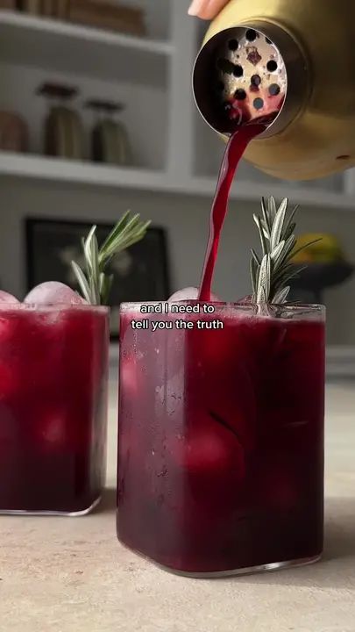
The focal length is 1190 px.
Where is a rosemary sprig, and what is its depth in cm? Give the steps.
Location: (274, 254)
Endpoints: (270, 303), (285, 197)
Size in pixels = sqrt((285 - 270)^2 + (303 - 197)^2) = 107 px
Real size ≈ 4.2 cm
Depth = focal length * real size / size in pixels = 1190 * 4.2 / 107 = 46.7 cm
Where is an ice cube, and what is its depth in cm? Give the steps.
Location: (209, 449)
Endpoints: (176, 438), (244, 465)
Size in pixels = sqrt((244 - 176)^2 + (465 - 438)^2) = 73 px
Real size ≈ 2.7 cm
Depth = focal length * real size / size in pixels = 1190 * 2.7 / 73 = 44.0 cm
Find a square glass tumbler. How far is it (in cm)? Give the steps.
Location: (223, 438)
Endpoints: (217, 575), (228, 306)
Size in pixels = sqrt((228 - 217)^2 + (575 - 306)^2) = 269 px
Real size ≈ 10.0 cm
Depth = focal length * real size / size in pixels = 1190 * 10.0 / 269 = 44.2 cm
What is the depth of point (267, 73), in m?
0.507
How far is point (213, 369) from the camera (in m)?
0.437
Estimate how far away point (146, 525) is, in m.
0.453
